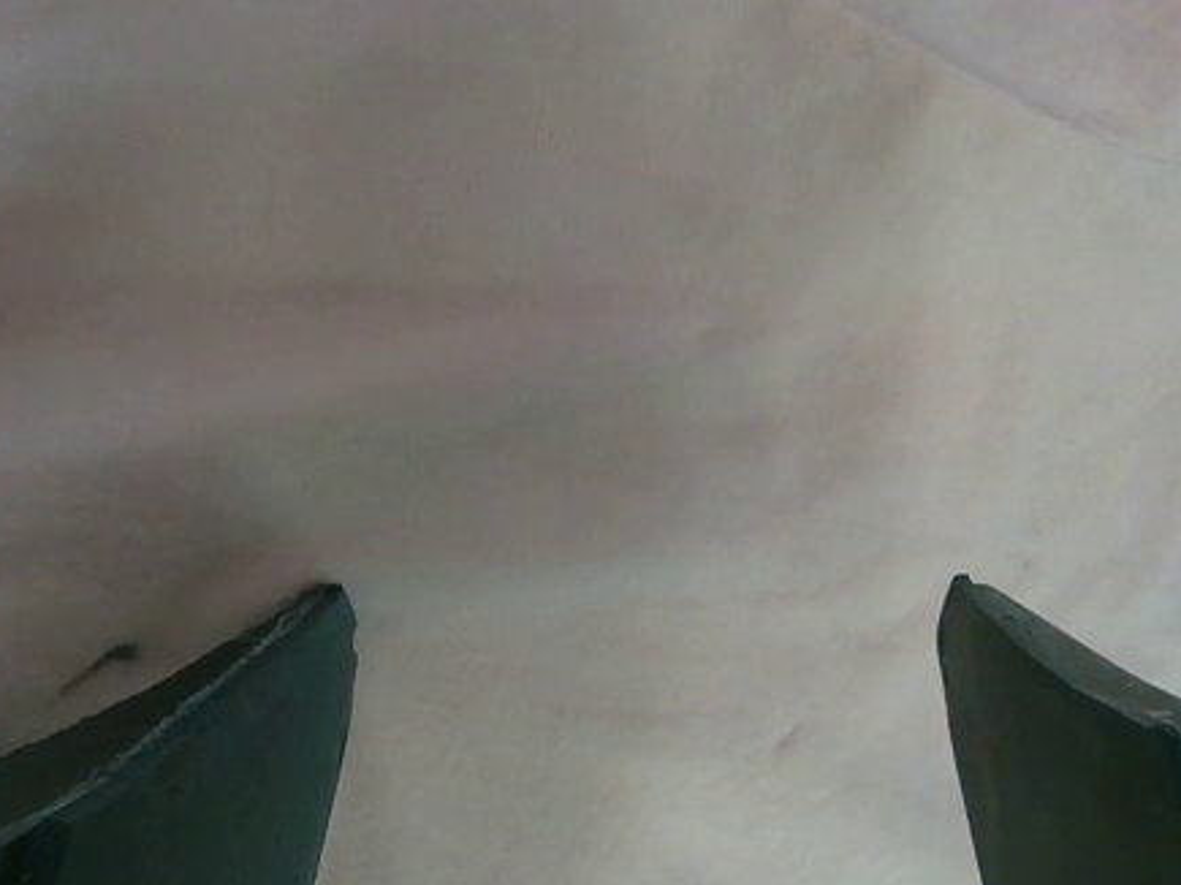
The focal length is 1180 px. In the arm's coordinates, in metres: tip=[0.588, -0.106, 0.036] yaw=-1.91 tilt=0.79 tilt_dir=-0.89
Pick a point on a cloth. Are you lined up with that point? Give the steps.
Cloth: pixel (620, 223)
Going straight down, the gripper lands at: (584, 562)
Error right in the image: about 0.005 m
Error up in the image: about 0.047 m
Image right, in the arm's axes = (cos(yaw), sin(yaw)) = (cos(-1.91), sin(-1.91)) = (-0.333, -0.943)
Image up, in the arm's axes = (-sin(yaw), cos(yaw)) = (0.943, -0.333)
Move = error right * image right + error up * image up = 0.005 * (-0.333, -0.943) + 0.047 * (0.943, -0.333) = (0.043, -0.020) m
New position = tip + move = (0.588, -0.106) + (0.043, -0.020) = (0.631, -0.126) m
Distance to move = sqrt(0.043^2 + (-0.020)^2) = 0.047 m
Lined up (within 0.02 m)? 0.047 >= 0.02, so no
